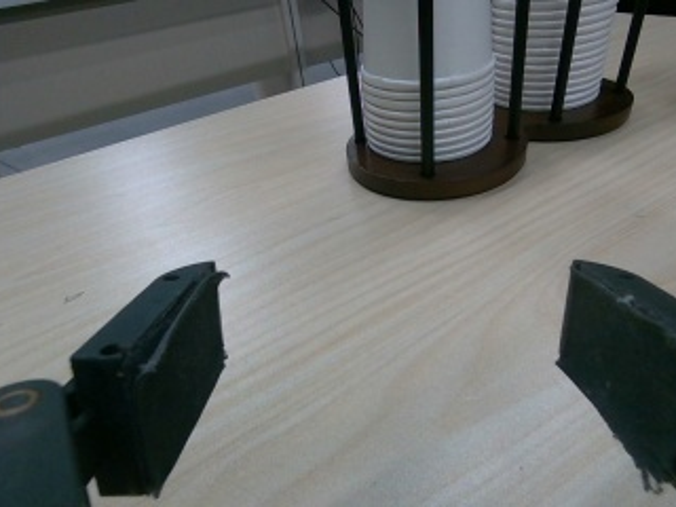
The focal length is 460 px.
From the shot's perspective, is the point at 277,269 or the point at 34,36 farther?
the point at 34,36

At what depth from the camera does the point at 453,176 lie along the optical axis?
0.760 feet

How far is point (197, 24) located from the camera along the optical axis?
125.8 centimetres

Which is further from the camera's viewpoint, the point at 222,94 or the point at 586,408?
the point at 222,94

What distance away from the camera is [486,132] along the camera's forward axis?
0.249m

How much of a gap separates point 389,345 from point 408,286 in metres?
0.033

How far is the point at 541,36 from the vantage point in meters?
0.259

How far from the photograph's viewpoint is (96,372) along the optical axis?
6.3 centimetres

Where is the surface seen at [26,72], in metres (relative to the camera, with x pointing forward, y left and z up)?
(1.171, 0.782, 0.455)

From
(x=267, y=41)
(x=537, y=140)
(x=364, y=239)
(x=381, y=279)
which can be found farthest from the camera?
(x=267, y=41)

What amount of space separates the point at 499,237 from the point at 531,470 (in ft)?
0.356

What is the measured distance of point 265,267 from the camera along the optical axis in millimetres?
208

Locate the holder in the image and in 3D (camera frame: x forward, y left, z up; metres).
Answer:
[438, 176], at (0.233, -0.052, 0.040)

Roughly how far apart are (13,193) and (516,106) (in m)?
0.322

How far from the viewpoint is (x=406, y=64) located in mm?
221

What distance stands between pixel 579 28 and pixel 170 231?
0.839 ft

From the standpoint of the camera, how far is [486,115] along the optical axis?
0.243 meters

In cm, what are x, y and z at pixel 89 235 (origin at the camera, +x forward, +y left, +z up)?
(25.0, 13.3, 1.0)
